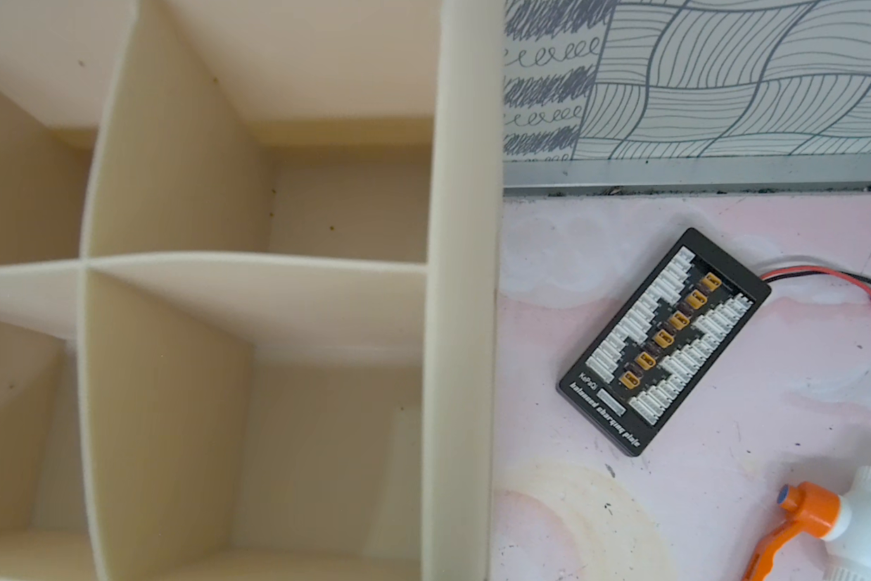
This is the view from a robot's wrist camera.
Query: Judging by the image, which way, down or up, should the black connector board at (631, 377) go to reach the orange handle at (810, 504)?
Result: down
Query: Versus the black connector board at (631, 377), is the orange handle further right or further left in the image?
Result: right
